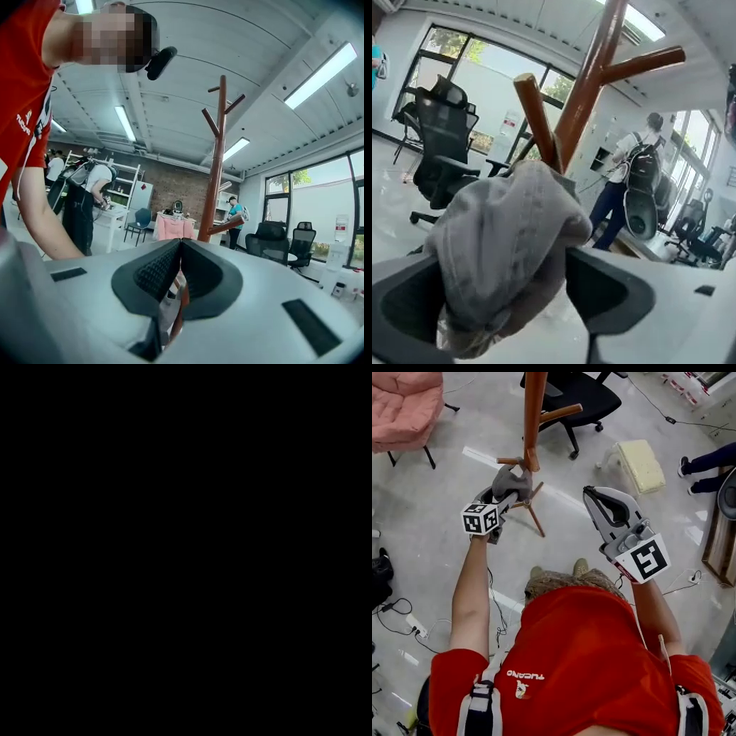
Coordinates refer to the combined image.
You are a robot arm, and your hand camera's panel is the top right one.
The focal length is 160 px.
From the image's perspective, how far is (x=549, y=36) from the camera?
2.442 meters

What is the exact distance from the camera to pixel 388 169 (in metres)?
1.357

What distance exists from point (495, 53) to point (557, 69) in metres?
1.287

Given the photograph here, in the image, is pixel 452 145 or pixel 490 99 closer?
pixel 452 145

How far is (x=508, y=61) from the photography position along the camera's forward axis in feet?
8.673

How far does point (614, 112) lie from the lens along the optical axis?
3.439 metres

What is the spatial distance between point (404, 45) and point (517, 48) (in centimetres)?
225.9

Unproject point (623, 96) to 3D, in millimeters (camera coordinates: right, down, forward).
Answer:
(1631, -1864, 3389)

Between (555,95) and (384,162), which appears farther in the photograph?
(555,95)

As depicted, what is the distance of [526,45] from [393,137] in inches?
123.85

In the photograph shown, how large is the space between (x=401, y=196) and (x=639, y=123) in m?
4.635

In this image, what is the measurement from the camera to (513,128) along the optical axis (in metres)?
2.494

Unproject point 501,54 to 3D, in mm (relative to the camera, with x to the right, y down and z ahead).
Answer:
(-897, -2534, 2547)

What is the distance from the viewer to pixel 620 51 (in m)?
2.307

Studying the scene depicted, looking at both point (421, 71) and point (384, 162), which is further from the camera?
point (421, 71)

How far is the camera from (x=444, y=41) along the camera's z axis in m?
2.049

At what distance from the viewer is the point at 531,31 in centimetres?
231.3
